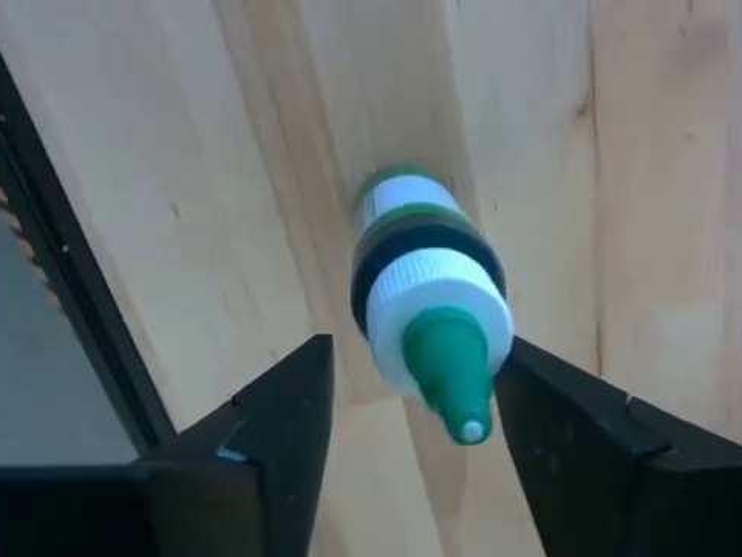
[request] What depth does the camera see the small food coloring bottle at pixel (428,316) at?
(a) 5.6cm
(b) 8.4cm
[reply] b
